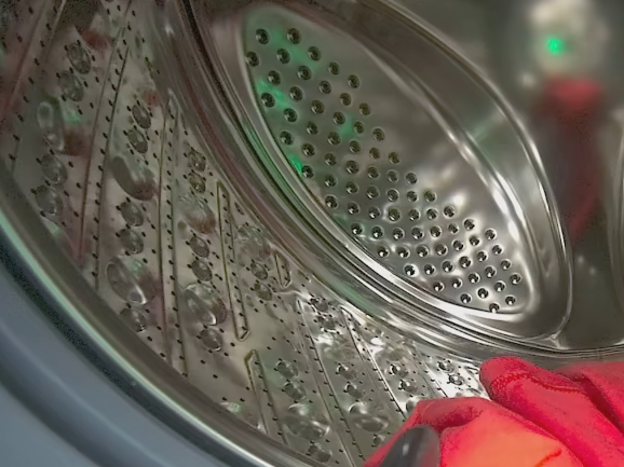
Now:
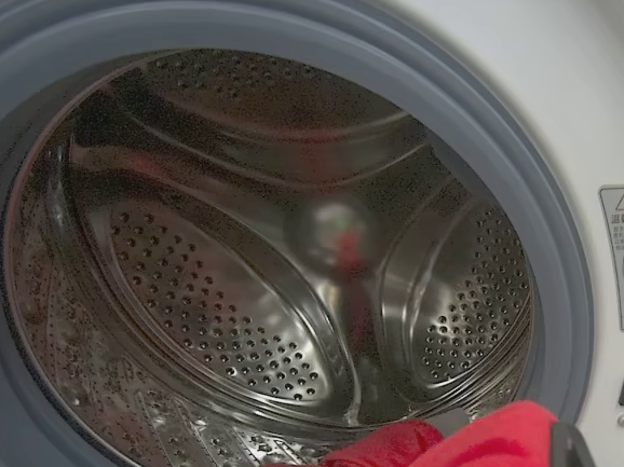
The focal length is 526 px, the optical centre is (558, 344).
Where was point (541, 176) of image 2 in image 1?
out of view
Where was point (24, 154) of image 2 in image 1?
out of view
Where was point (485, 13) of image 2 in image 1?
out of view
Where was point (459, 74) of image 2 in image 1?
out of view
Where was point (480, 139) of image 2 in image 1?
out of view
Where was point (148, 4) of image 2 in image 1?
out of view
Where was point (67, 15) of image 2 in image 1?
out of view
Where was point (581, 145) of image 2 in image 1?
out of view
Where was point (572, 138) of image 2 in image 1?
out of view
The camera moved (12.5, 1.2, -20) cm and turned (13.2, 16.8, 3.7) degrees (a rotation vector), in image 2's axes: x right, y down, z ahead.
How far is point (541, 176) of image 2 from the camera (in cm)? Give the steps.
In image 1: out of view, so can't triangulate
Depth: about 24.3 cm
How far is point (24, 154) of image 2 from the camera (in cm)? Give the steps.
In image 1: out of view, so can't triangulate
Depth: about 23.1 cm
